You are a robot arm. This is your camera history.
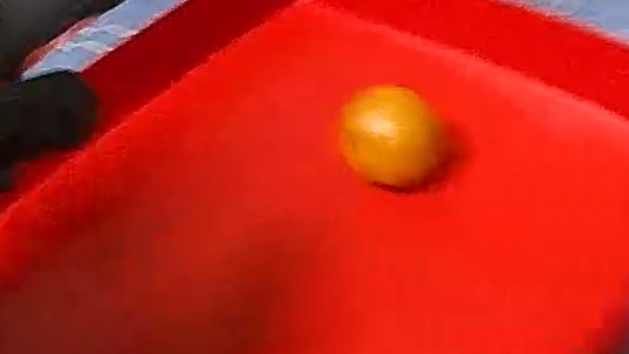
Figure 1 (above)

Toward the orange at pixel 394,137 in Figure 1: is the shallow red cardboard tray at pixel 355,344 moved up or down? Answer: up
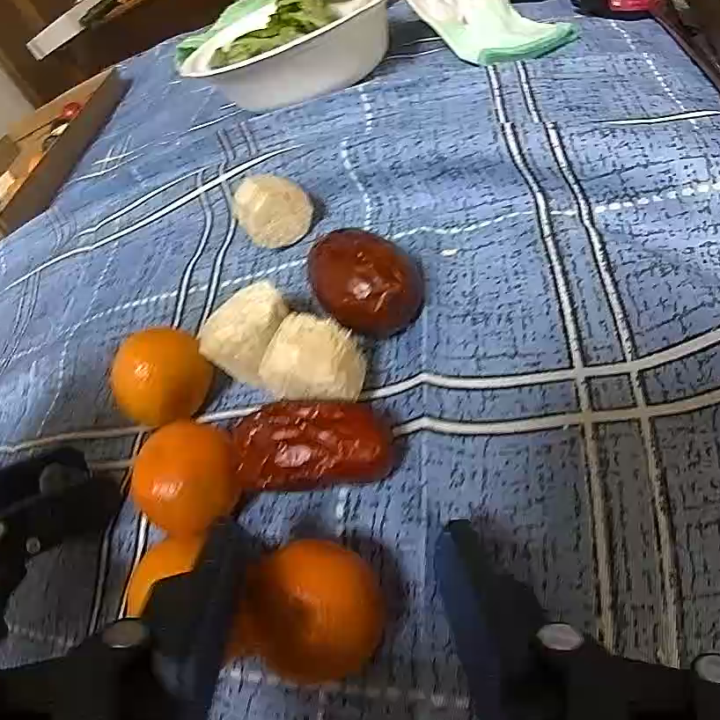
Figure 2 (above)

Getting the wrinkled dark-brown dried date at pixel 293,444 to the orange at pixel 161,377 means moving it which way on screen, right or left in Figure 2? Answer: left
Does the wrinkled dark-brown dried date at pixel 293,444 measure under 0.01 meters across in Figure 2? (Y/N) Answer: N
